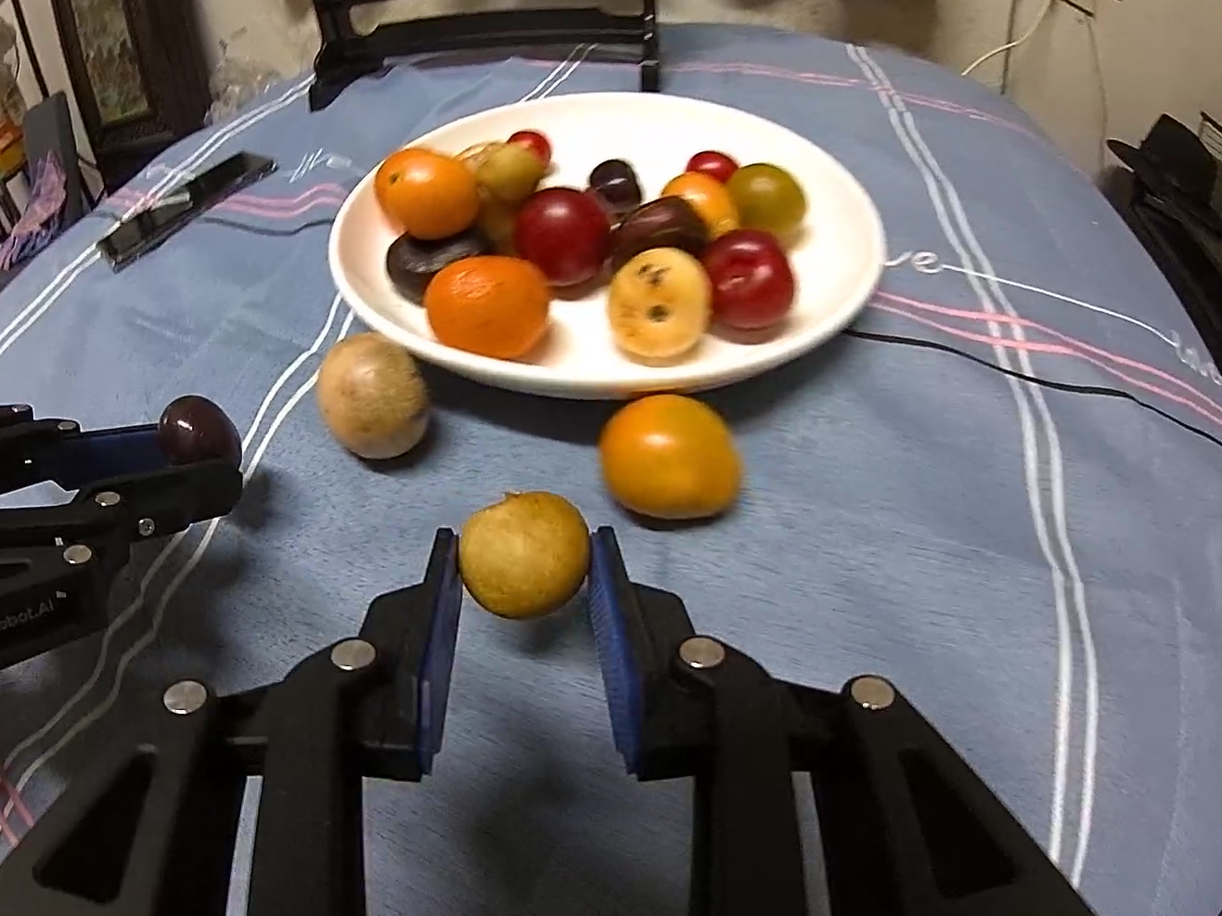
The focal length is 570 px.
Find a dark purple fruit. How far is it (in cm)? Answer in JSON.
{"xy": [415, 263], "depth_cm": 22.9}
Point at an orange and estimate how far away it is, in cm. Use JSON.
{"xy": [487, 304], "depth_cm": 18.7}
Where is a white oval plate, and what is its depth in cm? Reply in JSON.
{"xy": [838, 258], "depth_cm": 22.1}
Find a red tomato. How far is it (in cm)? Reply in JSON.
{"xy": [719, 166], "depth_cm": 25.6}
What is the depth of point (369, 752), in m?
0.062
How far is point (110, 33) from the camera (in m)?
1.059
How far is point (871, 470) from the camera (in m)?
0.168
